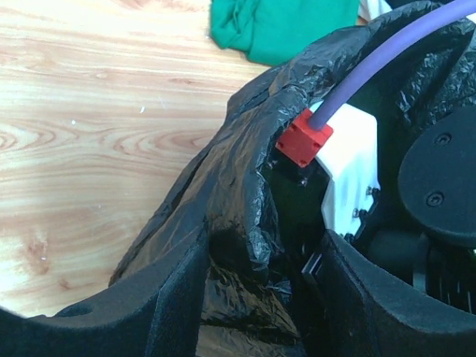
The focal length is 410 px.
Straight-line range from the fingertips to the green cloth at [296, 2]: 419mm.
